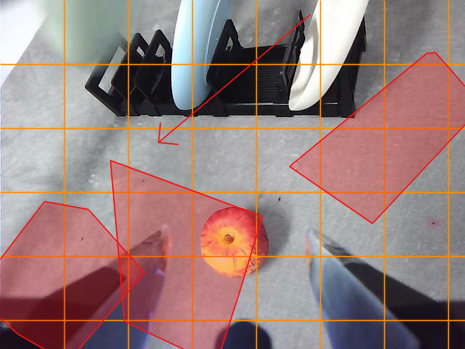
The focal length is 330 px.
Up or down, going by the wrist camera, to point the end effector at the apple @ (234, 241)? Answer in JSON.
{"value": "down"}

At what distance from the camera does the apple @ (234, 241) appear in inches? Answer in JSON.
{"value_in": 12.9}

